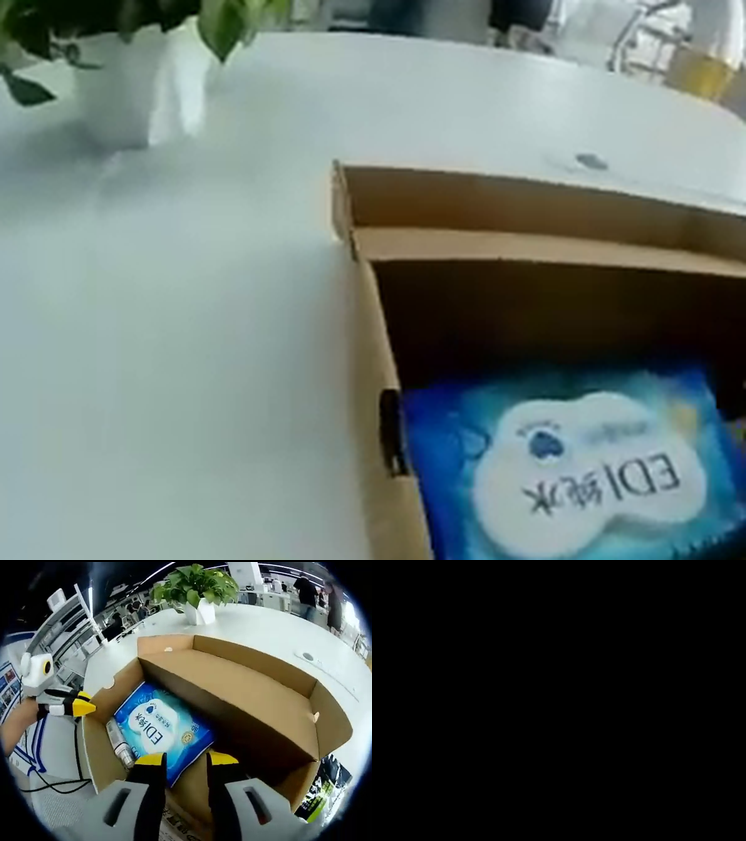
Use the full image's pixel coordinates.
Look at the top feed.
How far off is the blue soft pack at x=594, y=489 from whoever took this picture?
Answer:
Roughly 7.2 in.
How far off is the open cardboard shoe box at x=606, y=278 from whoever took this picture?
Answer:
Roughly 8.3 in.
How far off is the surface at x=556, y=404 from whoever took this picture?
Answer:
Roughly 8.5 in.
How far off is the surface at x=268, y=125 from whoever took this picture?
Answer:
Roughly 21.1 in.
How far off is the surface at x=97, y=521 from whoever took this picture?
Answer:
Roughly 7.4 in.
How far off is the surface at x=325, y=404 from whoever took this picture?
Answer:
Roughly 9.8 in.
